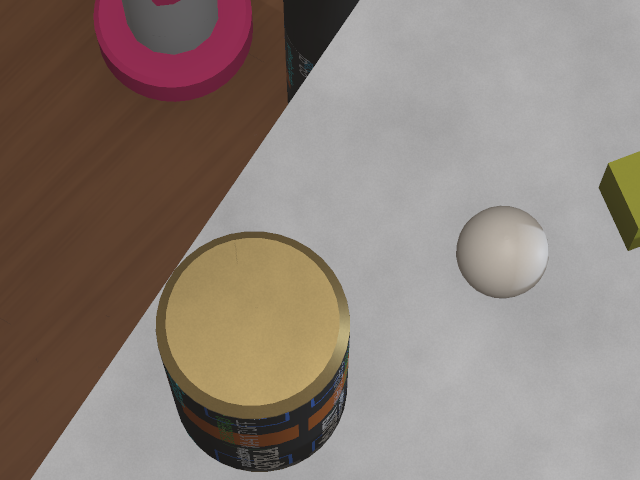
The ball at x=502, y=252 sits 33.1 inches from the camera.
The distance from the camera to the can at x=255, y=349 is 29.7 inches.
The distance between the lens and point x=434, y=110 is 35.5 inches.
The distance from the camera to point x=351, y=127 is 35.4 inches.
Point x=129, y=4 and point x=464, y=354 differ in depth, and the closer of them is point x=464, y=354.
